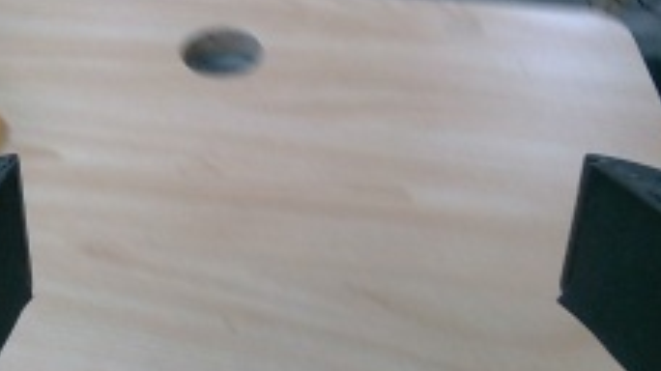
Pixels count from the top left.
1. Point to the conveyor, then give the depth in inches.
I don't see the conveyor anywhere in the frame.
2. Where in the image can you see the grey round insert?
224,50
